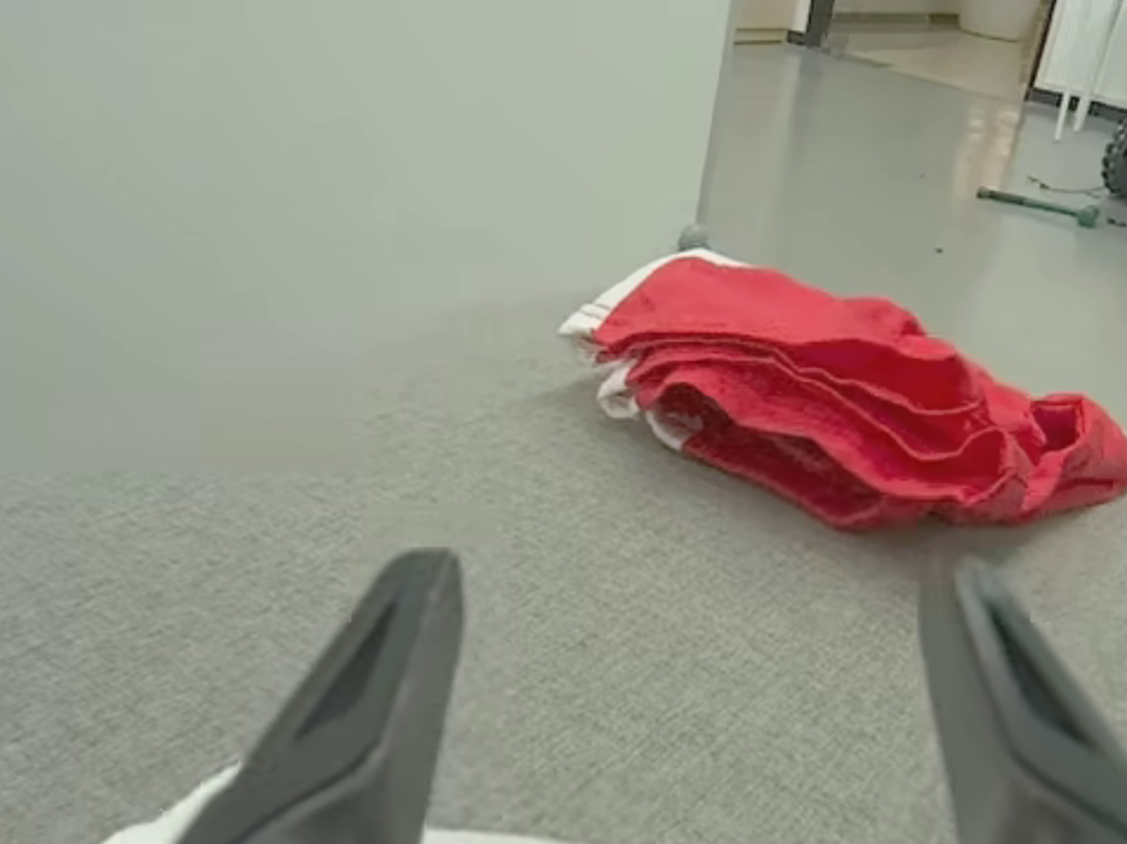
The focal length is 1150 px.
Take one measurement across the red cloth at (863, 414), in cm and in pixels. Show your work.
Physical size: about 16.0 cm
Endpoints: (626, 298), (1060, 511)
Size in the image = sqrt((1060 - 626)^2 + (511 - 298)^2) = 483 px
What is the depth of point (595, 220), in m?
0.992
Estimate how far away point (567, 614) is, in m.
0.298
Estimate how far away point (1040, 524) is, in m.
0.392
